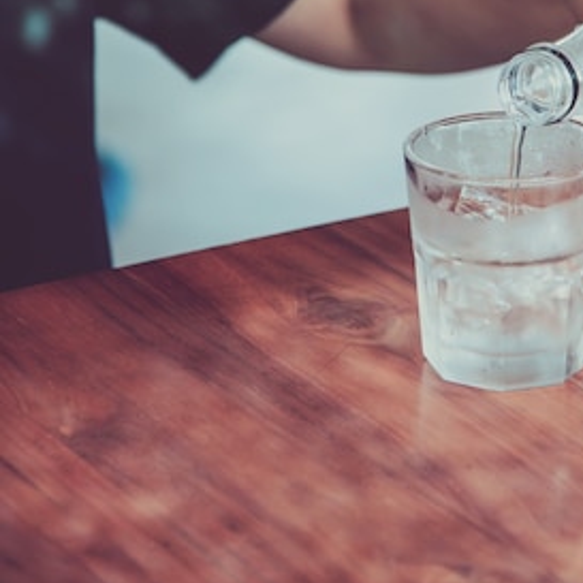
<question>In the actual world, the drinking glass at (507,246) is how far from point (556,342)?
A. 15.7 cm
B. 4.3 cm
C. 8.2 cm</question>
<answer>B. 4.3 cm</answer>
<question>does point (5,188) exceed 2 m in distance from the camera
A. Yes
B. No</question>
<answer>B. No</answer>
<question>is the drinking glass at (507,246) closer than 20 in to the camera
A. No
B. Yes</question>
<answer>A. No</answer>
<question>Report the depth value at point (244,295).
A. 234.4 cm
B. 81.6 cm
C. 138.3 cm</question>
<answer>C. 138.3 cm</answer>
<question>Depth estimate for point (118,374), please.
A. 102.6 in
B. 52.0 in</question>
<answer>B. 52.0 in</answer>
